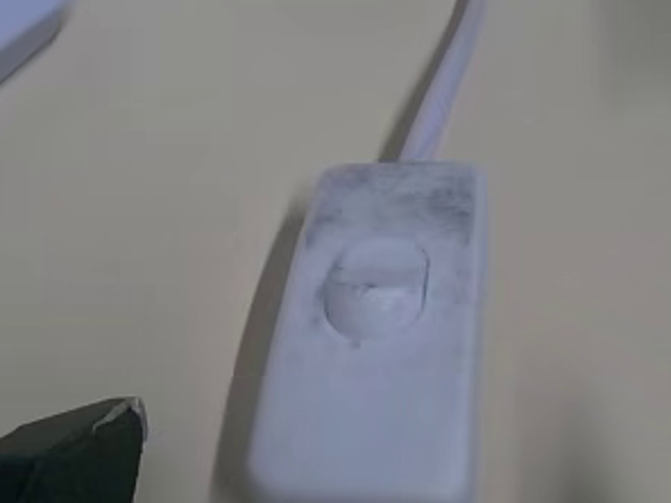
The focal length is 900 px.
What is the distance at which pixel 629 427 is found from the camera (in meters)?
0.132

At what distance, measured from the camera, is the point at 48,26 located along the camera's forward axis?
14.5 centimetres

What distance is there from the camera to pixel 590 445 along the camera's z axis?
128 mm

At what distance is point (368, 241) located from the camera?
0.118 meters

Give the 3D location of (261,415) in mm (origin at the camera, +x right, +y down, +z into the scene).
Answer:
(-8, 19, 102)

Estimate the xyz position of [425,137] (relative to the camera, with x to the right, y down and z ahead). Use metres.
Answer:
(0.016, -0.020, 0.160)

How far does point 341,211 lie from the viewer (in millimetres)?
124

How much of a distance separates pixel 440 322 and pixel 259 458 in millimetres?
27

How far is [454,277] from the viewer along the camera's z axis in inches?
4.44

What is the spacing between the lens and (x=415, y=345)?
0.105 m

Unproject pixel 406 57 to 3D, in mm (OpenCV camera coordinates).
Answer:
(14, -37, 178)

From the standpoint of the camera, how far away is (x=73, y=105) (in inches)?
5.73

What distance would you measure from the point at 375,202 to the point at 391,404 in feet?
0.112

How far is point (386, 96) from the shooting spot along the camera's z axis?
168 millimetres
